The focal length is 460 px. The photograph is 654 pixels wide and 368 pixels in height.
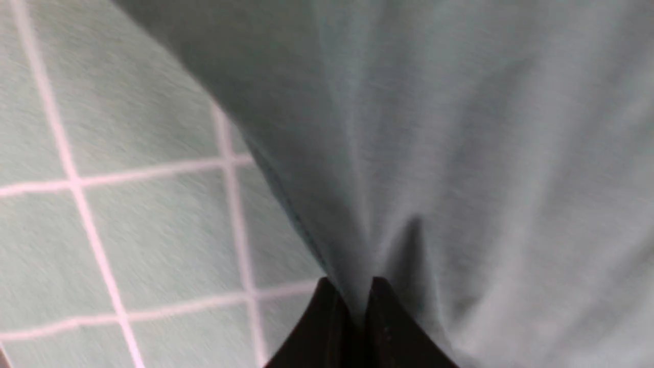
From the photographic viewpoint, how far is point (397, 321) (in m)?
0.091

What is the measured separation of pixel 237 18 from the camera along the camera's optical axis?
0.115 m

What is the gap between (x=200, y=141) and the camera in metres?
0.127

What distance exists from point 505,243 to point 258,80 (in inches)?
3.62

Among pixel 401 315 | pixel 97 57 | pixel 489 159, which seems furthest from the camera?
pixel 489 159

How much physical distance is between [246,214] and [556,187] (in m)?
0.096

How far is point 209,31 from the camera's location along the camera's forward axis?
0.380ft

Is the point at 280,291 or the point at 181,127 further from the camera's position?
the point at 280,291

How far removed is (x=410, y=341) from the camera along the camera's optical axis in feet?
0.277

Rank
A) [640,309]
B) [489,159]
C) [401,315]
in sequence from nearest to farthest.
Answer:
1. [401,315]
2. [489,159]
3. [640,309]

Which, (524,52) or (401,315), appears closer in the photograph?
(401,315)

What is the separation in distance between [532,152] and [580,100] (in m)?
0.019

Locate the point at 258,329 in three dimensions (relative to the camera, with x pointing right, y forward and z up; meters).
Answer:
(-0.026, 0.157, -0.047)

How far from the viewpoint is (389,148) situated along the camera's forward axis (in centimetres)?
13.0

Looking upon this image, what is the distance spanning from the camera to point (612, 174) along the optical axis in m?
0.145

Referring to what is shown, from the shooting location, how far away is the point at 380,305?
97mm

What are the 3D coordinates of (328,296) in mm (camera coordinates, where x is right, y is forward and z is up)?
(-2, 102, -23)

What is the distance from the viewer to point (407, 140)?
13.0 cm

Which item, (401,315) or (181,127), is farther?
(181,127)

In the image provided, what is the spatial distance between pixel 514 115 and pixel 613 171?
0.134 feet

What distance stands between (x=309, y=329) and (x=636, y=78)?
0.117 m

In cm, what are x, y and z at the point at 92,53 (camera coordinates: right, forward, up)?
(-6.0, 11.4, 3.4)

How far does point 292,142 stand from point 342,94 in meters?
0.019
